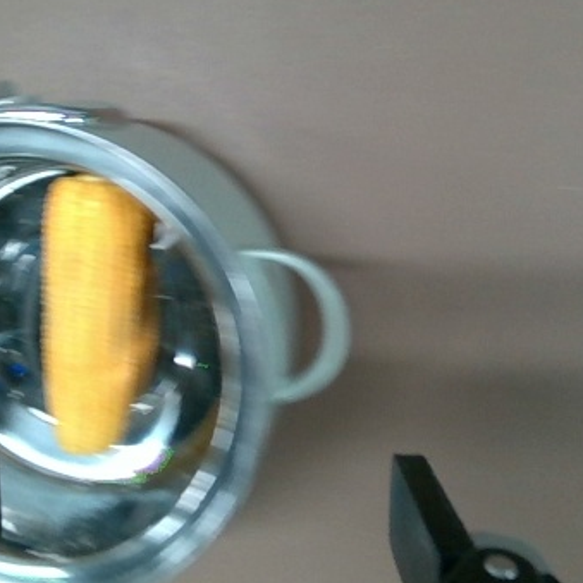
Measured from the fingertips, the corn located at (102, 313) is 20.1 cm away.
The axial distance from the jaws to the pot located at (226, 379) is 13.0 cm.
